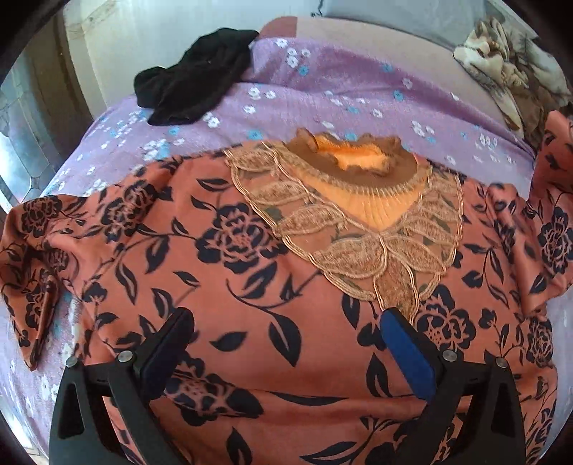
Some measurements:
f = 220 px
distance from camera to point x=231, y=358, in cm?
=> Close to 11.4cm.
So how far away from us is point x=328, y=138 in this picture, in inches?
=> 9.1in, roughly.
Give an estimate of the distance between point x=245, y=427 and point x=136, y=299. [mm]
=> Roughly 110mm in a straight line.
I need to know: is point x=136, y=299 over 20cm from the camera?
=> No
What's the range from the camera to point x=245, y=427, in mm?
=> It's roughly 84mm from the lens.
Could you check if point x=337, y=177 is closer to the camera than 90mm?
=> No
